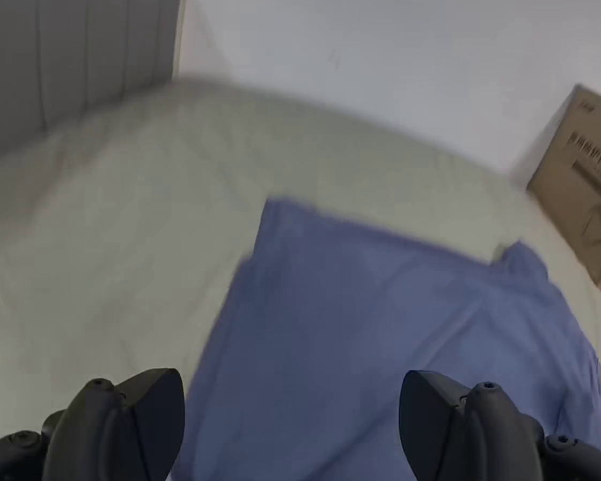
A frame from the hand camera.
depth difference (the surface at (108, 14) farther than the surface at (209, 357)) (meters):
0.257
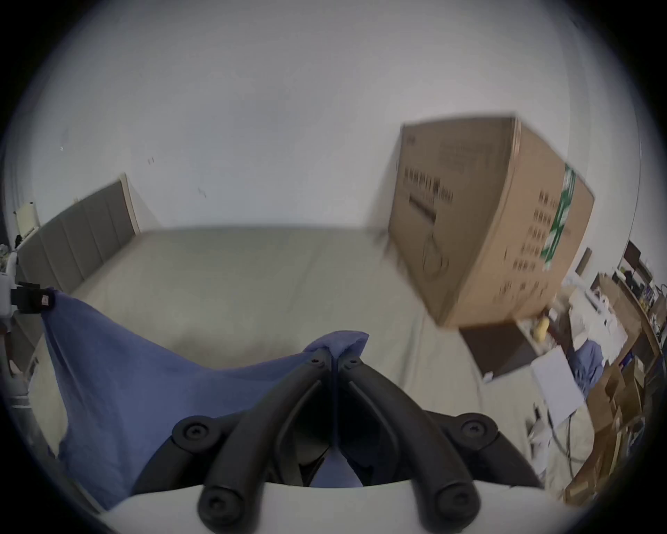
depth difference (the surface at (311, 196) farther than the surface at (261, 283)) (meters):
0.313
